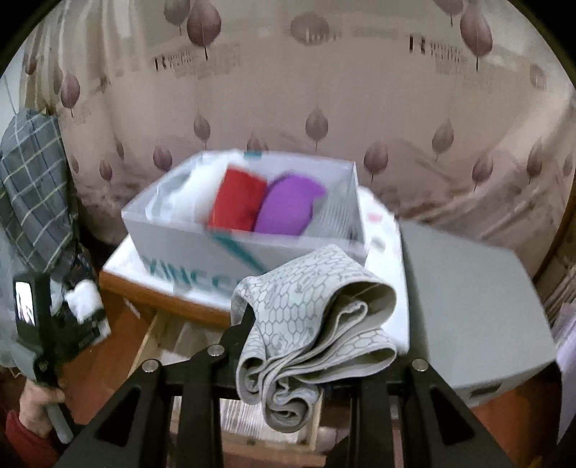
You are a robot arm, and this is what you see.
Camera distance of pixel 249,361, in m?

0.071

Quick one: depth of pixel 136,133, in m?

0.466

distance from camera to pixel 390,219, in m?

0.445

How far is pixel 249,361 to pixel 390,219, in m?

0.461

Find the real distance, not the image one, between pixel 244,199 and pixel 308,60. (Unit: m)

0.339

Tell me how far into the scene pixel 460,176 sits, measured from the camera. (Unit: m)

0.387

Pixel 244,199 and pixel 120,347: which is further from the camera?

pixel 120,347

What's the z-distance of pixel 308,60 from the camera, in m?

0.323

